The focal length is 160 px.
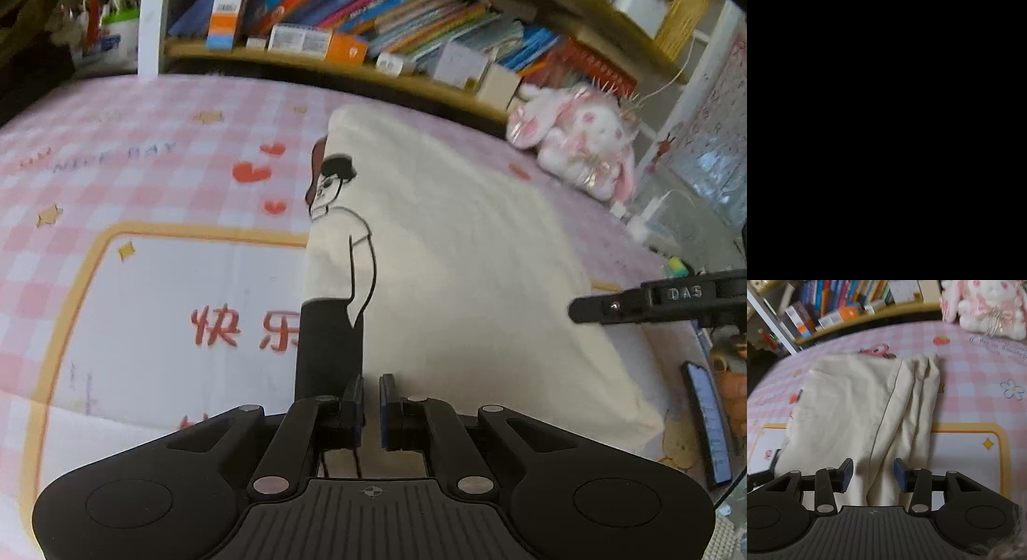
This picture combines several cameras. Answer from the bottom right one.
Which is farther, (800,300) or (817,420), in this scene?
(800,300)

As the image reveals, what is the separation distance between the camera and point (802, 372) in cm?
40.8

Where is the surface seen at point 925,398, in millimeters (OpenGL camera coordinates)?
(50, 27, -203)

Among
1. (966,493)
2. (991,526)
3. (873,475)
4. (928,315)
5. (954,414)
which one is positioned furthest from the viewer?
(928,315)

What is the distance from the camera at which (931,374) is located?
221 mm

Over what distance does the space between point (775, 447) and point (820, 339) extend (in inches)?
17.20

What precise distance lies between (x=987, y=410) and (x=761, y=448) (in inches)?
17.38

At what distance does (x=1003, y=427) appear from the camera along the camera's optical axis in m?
0.167

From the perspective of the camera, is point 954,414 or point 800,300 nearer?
point 954,414

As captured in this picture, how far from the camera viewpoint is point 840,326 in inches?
17.66

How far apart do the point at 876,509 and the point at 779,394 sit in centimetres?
46.4

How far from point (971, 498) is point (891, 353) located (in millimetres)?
312

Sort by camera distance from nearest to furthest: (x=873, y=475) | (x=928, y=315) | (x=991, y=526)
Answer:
1. (x=991, y=526)
2. (x=873, y=475)
3. (x=928, y=315)

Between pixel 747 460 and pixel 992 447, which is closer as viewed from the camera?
pixel 992 447

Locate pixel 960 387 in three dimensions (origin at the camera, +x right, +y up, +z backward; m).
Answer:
(0.111, 0.049, -0.220)

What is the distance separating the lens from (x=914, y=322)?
38.0 cm

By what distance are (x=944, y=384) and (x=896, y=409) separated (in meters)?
0.096

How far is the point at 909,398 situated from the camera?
0.201 meters

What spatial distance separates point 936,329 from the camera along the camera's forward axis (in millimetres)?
326

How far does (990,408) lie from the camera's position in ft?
0.615

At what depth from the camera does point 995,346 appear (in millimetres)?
245

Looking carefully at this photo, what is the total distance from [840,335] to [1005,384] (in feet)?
1.653

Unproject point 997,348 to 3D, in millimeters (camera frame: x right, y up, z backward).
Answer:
(221, 139, -240)
